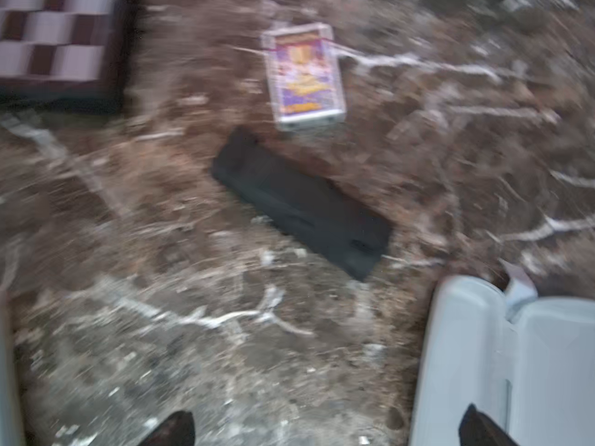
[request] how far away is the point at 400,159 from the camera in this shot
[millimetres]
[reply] Depth: 300 mm.
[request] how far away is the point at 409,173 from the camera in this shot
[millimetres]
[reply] Depth: 296 mm.
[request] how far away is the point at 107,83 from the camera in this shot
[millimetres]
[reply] Depth: 309 mm.
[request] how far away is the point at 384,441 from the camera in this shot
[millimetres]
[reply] Depth: 239 mm.
